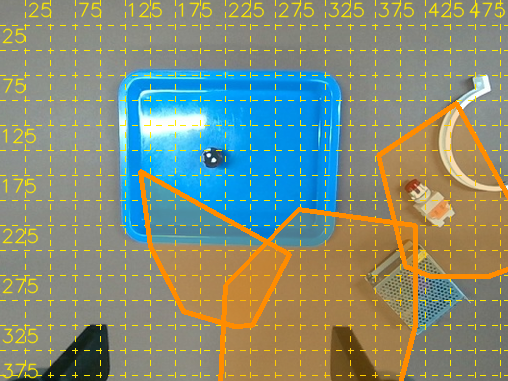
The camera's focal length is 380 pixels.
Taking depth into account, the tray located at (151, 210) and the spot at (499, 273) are 0.59 meters apart.
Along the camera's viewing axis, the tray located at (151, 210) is 0.62 meters out.
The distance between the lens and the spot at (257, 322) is 0.64 meters.
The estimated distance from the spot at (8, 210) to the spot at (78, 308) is 0.20 meters.
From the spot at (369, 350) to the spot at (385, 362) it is 0.04 meters.
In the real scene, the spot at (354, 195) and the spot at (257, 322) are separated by 0.27 meters, point to point.
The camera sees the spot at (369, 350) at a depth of 0.65 meters.
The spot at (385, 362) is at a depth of 0.65 meters.
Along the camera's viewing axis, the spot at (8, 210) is 0.61 meters out.
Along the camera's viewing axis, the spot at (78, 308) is 0.63 meters out.
